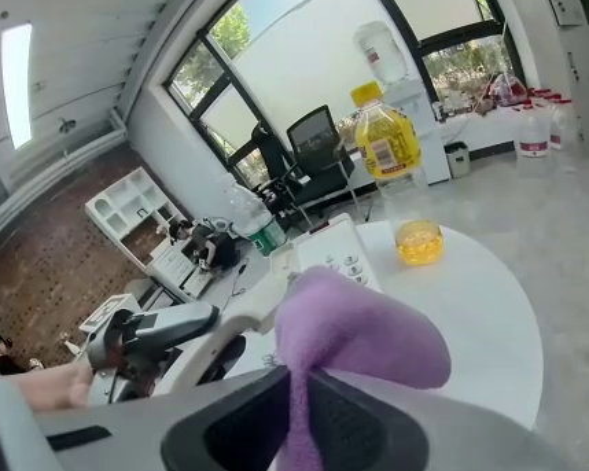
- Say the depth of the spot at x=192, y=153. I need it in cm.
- 266 cm
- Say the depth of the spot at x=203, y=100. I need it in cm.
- 245 cm
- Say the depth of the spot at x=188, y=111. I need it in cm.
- 261 cm
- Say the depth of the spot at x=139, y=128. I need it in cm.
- 266 cm
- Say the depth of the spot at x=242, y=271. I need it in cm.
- 237 cm
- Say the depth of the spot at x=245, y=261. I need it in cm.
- 257 cm
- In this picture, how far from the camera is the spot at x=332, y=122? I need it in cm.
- 168 cm
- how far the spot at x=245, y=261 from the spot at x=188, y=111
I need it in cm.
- 228 cm
